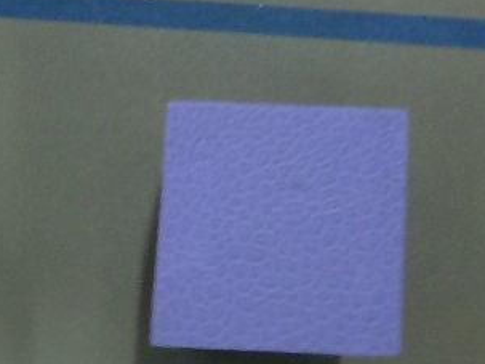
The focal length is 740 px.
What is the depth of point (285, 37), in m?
0.250
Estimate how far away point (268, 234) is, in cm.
18.3
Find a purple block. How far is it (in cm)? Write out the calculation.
Position in the image: (280, 228)
Opposite edges: (159, 223), (406, 233)
Apparent size = sqrt((406 - 159)**2 + (233 - 223)**2) = 247 px
True size ~ 6.1 cm
Distance from the camera = focal length * true size / apparent size = 740 * 6.1 / 247 = 18.3 cm
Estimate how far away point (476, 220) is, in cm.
24.2
